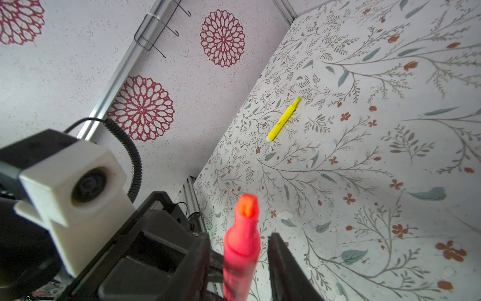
[request] Need to know: does aligning with the yellow pen require a leftward move of the jaws? (Y/N)
[reply] N.
[request] Along the approach direction, how far is the yellow pen past the fingertips? Use a full sentence.
[reply] The approach depth from the fingertips to the yellow pen is about 328 mm.
